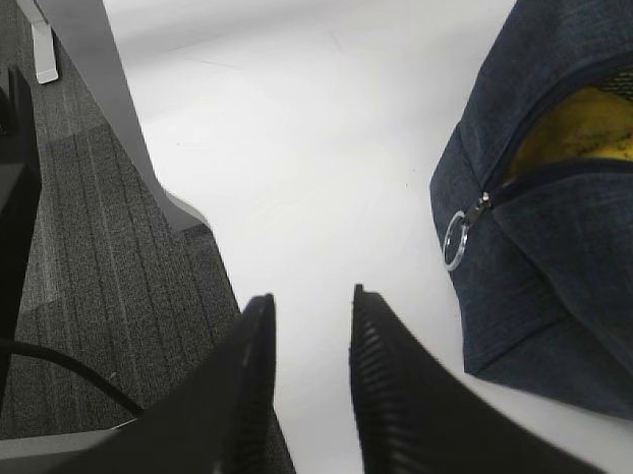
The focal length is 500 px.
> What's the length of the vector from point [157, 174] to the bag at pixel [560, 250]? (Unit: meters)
Approximately 0.295 meters.
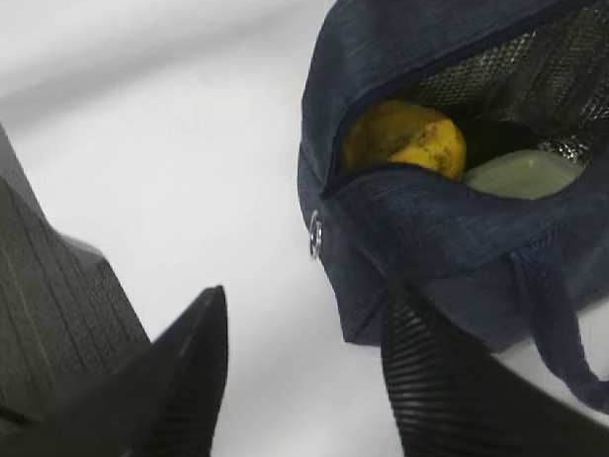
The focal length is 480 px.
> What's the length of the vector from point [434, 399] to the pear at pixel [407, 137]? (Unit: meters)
Approximately 0.200 meters.
